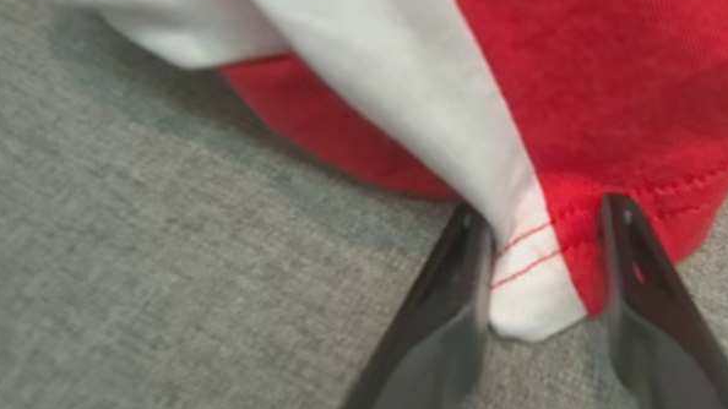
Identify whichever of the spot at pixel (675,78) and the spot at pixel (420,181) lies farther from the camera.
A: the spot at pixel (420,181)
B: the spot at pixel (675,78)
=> A
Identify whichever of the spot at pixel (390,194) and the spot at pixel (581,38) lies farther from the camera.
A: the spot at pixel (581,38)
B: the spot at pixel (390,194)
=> B
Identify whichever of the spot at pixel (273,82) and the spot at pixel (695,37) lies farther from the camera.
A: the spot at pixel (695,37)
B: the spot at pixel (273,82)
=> B
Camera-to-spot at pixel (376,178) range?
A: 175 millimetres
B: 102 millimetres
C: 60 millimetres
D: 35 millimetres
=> B
